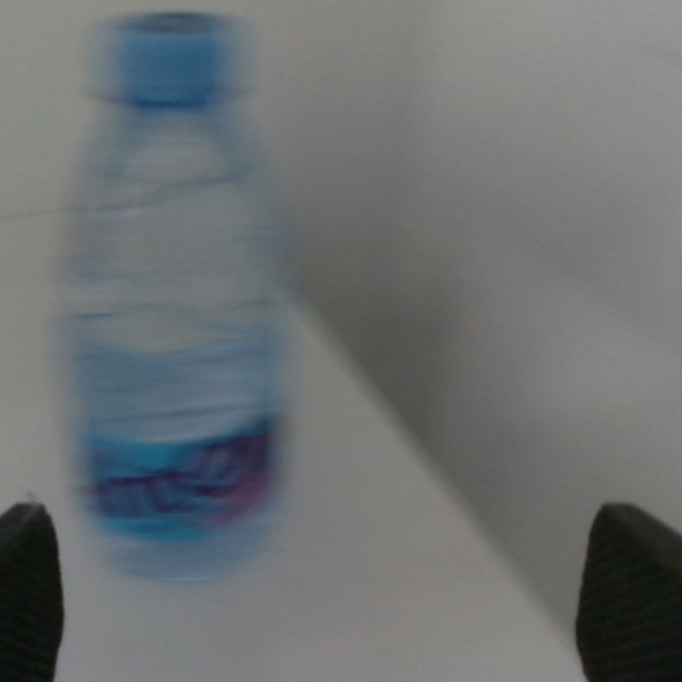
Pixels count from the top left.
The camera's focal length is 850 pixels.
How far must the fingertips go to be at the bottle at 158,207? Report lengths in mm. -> 132 millimetres
